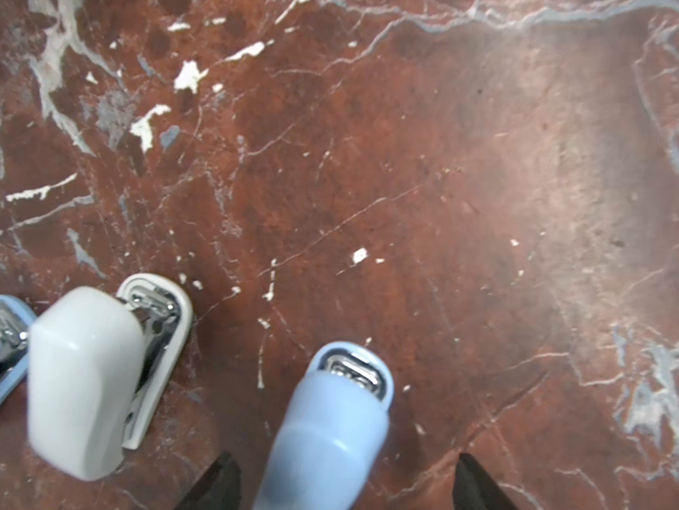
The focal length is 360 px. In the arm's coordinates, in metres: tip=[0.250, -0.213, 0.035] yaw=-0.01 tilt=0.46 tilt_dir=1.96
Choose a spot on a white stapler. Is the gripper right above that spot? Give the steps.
White stapler: pixel (85, 382)
Spot straight below the gripper: (343, 475)
Error right in the image ≈ -0.068 m
Error up in the image ≈ 0.022 m
Image right, in the arm's axes = (cos(yaw), sin(yaw)) = (cos(-0.01), sin(-0.01)) = (1.000, -0.010)
Image up, in the arm's axes = (-sin(yaw), cos(yaw)) = (0.010, 1.000)
Move = error right * image right + error up * image up = -0.068 * (1.000, -0.010) + 0.022 * (0.010, 1.000) = (-0.068, 0.023) m
Goal = tip + move = (0.250, -0.213) + (-0.068, 0.023) = (0.182, -0.190) m
Length of the move = sqrt((-0.068)^2 + 0.023^2) = 0.072 m
Lined up (within 0.02 m)? 0.072 >= 0.02, so no
